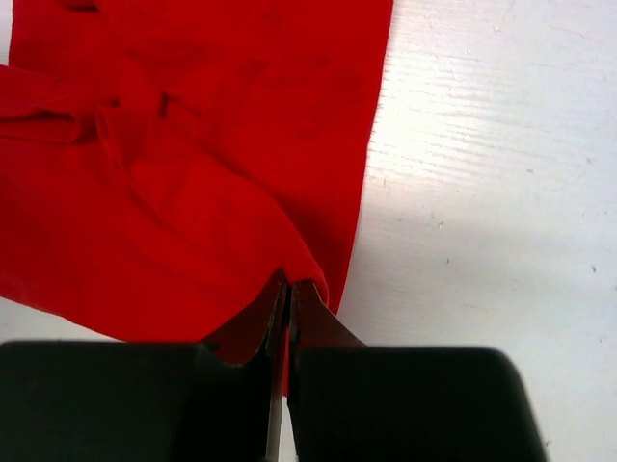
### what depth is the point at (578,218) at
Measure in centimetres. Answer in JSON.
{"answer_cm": 21.2}

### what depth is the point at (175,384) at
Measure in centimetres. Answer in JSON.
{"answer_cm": 3.2}

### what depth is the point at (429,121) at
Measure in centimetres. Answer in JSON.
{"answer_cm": 21.5}

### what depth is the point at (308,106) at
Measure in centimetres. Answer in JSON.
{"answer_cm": 21.5}

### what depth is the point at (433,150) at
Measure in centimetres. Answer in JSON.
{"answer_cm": 21.7}

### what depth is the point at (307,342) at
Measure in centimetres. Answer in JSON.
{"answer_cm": 7.8}

